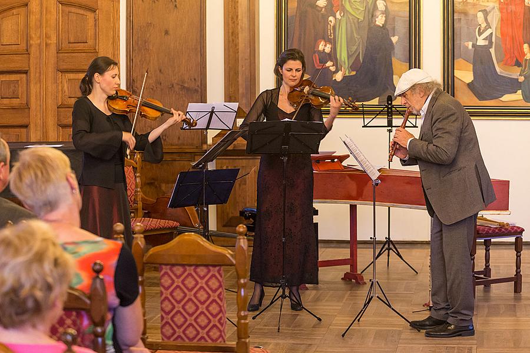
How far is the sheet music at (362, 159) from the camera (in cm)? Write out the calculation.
Endpoints: (341, 136), (379, 181)
True size ~ 36.3 cm
Size in the image = sqrt((379 - 341)**2 + (181 - 136)**2) = 59 px
Focal length ~ 1240 px
Distance from the camera = focal length * true size / size in the image = 1240 * 36.3 / 59 = 762.9 cm
